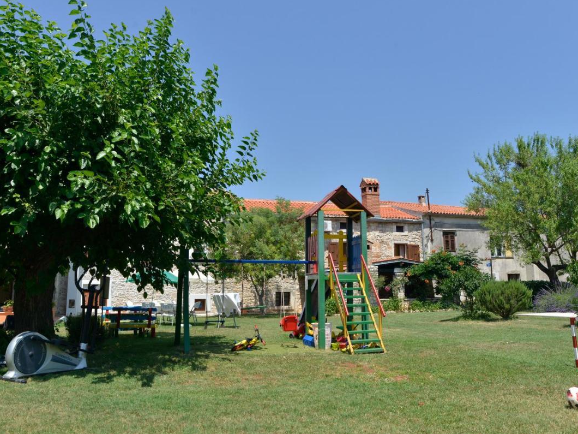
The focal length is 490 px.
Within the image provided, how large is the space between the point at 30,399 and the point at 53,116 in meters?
4.05

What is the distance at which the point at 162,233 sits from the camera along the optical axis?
9231mm

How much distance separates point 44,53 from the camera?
808 cm

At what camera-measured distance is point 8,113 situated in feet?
24.2

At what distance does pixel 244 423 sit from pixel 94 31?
715 centimetres

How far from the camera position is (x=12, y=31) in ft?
26.6

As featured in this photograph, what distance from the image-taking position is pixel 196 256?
425 inches

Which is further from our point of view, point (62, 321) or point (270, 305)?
point (270, 305)

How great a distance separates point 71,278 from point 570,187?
86.2 feet

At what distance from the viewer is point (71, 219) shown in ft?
26.0

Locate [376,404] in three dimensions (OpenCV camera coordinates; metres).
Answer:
(1.06, 2.28, 5.98)

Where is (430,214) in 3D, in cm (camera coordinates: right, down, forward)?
(974, -19, 3375)

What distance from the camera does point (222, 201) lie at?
9.48m

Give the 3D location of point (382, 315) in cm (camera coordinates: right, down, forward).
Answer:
(210, 223, 1103)

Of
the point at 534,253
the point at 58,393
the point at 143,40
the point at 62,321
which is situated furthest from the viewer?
the point at 534,253

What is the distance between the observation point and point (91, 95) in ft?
24.8

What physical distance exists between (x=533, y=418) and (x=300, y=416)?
2492 mm

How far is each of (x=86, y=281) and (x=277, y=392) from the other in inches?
849

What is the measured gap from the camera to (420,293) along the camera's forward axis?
29845 mm

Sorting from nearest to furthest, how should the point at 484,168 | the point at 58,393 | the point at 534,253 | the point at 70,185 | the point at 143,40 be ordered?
the point at 58,393 < the point at 70,185 < the point at 143,40 < the point at 534,253 < the point at 484,168

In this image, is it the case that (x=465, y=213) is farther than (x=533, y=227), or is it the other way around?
(x=465, y=213)

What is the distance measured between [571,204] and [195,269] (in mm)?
22051
